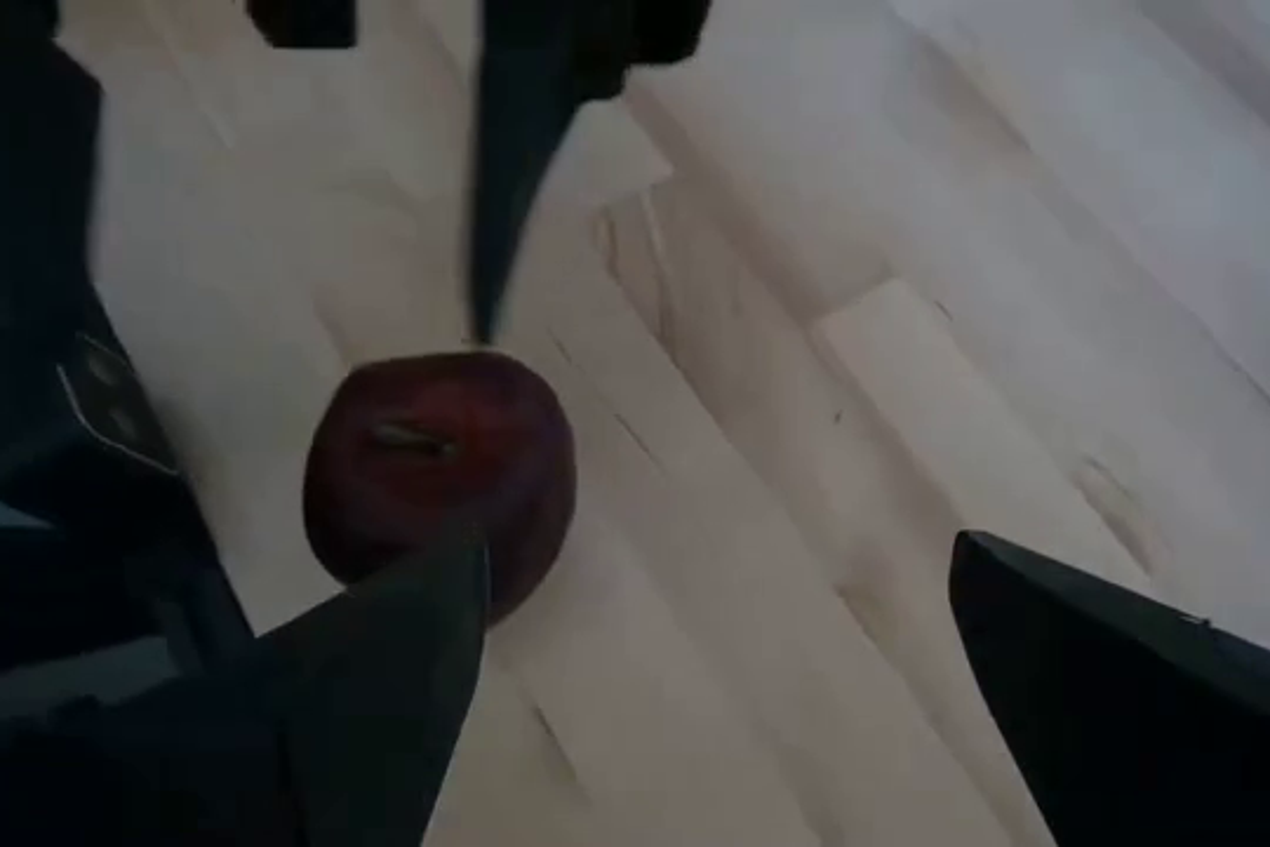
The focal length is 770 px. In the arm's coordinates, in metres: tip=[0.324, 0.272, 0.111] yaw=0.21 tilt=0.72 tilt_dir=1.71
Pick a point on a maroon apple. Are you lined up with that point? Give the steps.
Maroon apple: pixel (443, 455)
Spot straight below the gripper: (664, 639)
Offset right in the picture ~ -0.053 m
Offset up in the picture ~ 0.031 m
Picture right, in the arm's axes = (cos(yaw), sin(yaw)) = (cos(0.21), sin(0.21)) = (0.978, 0.208)
Picture up, in the arm's axes = (-sin(yaw), cos(yaw)) = (-0.208, 0.978)
Move = offset right * picture right + offset up * picture up = -0.053 * (0.978, 0.208) + 0.031 * (-0.208, 0.978) = (-0.058, 0.019) m
Goal = tip + move = (0.324, 0.272) + (-0.058, 0.019) = (0.266, 0.291) m
Distance to move = sqrt((-0.058)**2 + 0.019**2) = 0.061 m
Lined up (within 0.02 m)? 0.061 >= 0.02, so no
